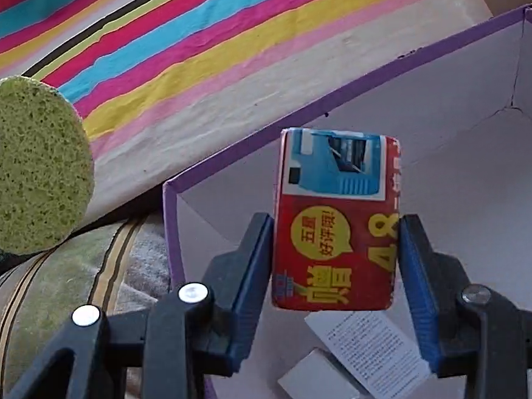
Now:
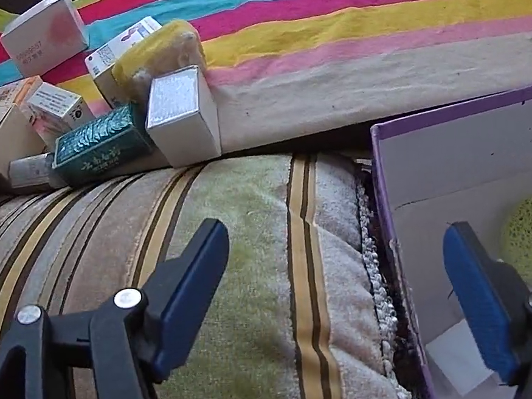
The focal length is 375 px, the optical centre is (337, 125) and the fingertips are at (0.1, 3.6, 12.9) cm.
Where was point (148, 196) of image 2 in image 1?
[16, 280]
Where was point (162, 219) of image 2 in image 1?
[18, 296]
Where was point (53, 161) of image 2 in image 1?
out of view
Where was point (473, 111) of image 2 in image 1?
[265, 141]
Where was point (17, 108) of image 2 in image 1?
out of view
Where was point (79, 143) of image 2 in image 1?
out of view
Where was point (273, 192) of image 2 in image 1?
[92, 260]
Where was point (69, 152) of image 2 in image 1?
out of view
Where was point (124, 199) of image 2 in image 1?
[5, 284]
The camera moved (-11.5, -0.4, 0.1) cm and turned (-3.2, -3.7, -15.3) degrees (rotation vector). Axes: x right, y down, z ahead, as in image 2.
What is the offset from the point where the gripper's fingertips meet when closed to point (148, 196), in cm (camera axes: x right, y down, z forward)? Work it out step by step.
Same point in image 1: (16, 280)
Lens distortion: too large to triangulate
Depth by eye ≈ 17.5 cm
Right of the camera ≈ -9.9 cm
Down from the camera ≈ 3.7 cm
From the fingertips = (right, down, depth) - fingertips = (-9.9, 3.7, 17.5) - (0.1, 3.6, 12.9) = (-10.0, 0.1, 4.6) cm
Between the fingers? no
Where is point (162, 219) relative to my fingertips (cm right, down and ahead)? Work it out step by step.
Same point in image 1: (18, 296)
Lens distortion: too large to triangulate
Depth by eye ≈ 15.9 cm
Right of the camera ≈ -8.2 cm
Down from the camera ≈ 4.5 cm
From the fingertips = (right, down, depth) - fingertips = (-8.2, 4.5, 15.9) - (0.1, 3.6, 12.9) = (-8.3, 0.9, 3.0) cm
Between the fingers? no
